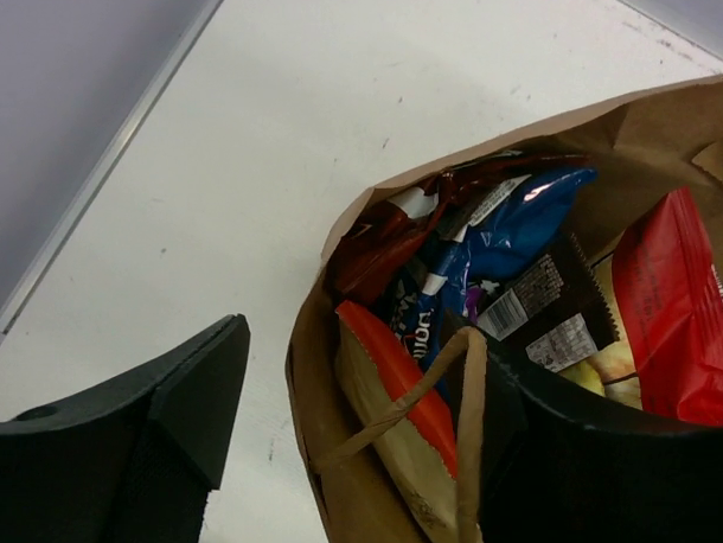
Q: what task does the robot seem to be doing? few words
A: Packing, unpacking or moving a grocery bag
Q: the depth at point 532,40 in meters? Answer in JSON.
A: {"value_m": 0.474}
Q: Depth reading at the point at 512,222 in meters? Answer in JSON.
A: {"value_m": 0.236}
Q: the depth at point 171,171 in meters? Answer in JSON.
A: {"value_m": 0.438}
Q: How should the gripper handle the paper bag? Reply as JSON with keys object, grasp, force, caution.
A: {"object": "brown paper bag", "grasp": "pinch the handle", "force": "gentle", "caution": "paper can tear, lift slowly and keep it upright"}
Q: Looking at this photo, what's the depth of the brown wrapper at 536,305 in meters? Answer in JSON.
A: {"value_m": 0.255}
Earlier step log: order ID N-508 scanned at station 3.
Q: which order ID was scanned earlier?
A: The order ID scanned earlier was N-508.
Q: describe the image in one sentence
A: A wrist or gripper camera looks down past two black gripper fingers into an open brown paper bag of packaged items in shiny wrappers, sitting on a scuffed white surface.
